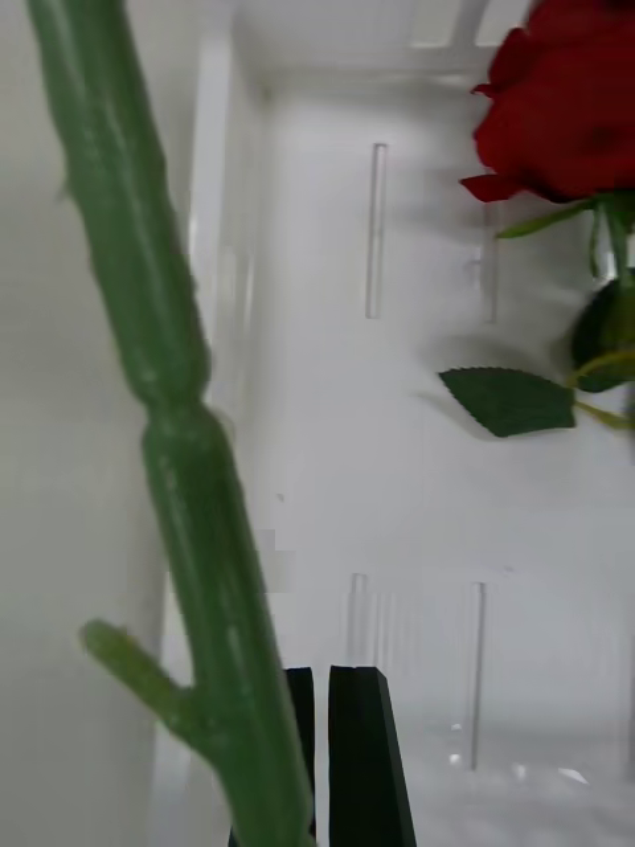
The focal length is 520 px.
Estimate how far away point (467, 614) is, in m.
0.210
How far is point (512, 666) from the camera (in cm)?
20.7
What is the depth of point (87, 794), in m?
0.220
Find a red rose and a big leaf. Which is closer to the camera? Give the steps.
Red rose: pixel (562, 103), depth ~ 15.7 cm
Big leaf: pixel (499, 401), depth ~ 19.9 cm
Compare the depths: 15.7 < 19.9
Closer: red rose
